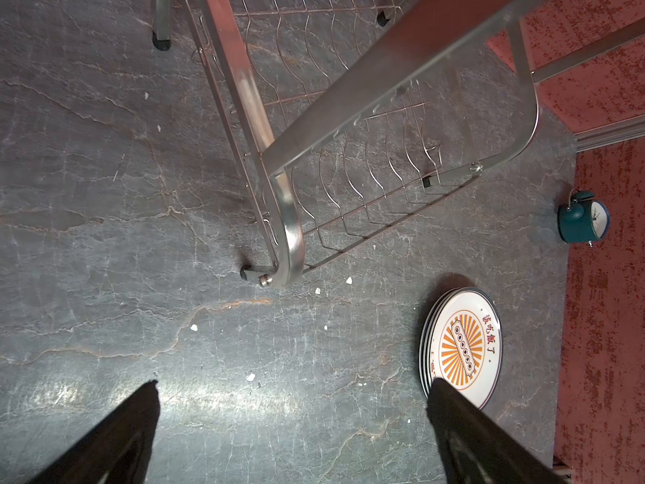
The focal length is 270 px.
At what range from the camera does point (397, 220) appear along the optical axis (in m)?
0.40

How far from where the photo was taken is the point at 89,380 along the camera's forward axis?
0.21 metres

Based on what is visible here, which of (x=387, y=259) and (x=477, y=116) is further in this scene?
(x=477, y=116)

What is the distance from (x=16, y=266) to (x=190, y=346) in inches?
5.84

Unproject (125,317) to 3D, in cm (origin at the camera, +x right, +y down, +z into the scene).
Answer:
(-17.5, 6.3, 22.5)

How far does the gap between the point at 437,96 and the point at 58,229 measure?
525mm

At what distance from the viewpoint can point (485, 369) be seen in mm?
467

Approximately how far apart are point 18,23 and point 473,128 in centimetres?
60.4

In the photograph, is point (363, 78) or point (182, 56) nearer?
point (363, 78)

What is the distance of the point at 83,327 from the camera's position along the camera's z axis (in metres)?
0.21

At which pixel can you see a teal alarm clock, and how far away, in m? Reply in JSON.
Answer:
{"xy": [581, 218], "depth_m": 0.628}

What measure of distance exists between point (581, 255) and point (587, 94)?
345 mm

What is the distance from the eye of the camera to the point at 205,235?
26.3 cm

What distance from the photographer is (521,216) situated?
0.59 metres

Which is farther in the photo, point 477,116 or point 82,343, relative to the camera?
point 477,116

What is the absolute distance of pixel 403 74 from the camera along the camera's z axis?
7.1 centimetres

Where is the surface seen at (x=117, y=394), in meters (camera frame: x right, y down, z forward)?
(-0.179, 0.124, 0.220)

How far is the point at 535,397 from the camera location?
0.59 m
